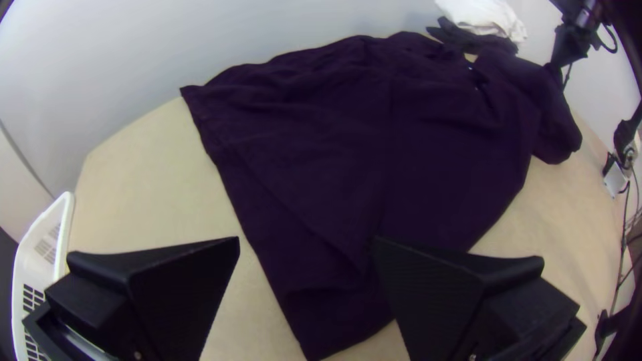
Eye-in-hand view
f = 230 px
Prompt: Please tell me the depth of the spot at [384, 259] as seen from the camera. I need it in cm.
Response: I'd say 9.5 centimeters.

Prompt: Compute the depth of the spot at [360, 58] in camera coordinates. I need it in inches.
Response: Looks like 13.8 inches.

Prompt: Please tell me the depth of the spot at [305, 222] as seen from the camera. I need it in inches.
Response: I'd say 7.3 inches.

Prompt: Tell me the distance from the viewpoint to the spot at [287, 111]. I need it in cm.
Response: About 28.0 centimeters.

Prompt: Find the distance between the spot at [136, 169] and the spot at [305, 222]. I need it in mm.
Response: It comes to 269 millimeters.

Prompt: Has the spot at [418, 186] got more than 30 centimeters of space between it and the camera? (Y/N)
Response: N.

